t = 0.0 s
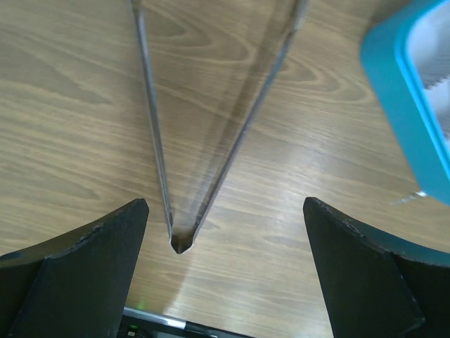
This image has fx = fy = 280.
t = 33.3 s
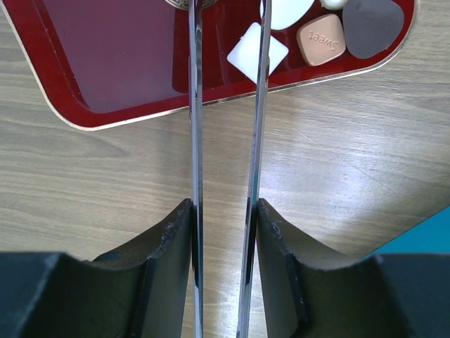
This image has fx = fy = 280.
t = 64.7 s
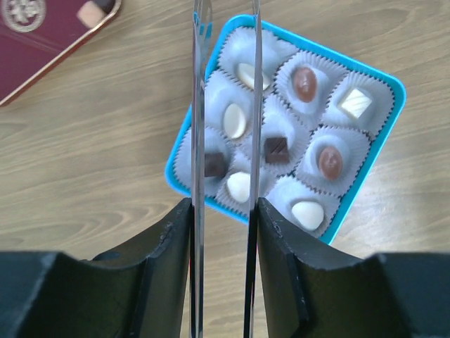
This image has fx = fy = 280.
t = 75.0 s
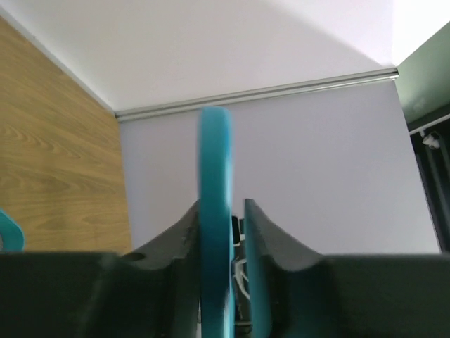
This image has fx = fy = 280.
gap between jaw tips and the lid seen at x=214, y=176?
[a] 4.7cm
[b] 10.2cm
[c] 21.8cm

[a] 4.7cm

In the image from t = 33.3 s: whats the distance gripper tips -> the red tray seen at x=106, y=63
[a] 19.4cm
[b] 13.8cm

[b] 13.8cm

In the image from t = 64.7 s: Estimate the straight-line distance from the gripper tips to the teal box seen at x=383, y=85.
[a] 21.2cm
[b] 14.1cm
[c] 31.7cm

[a] 21.2cm

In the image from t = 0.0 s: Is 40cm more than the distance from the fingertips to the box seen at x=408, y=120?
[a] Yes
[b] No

[a] Yes

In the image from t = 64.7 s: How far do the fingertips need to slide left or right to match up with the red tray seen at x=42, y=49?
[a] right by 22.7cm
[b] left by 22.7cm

[b] left by 22.7cm

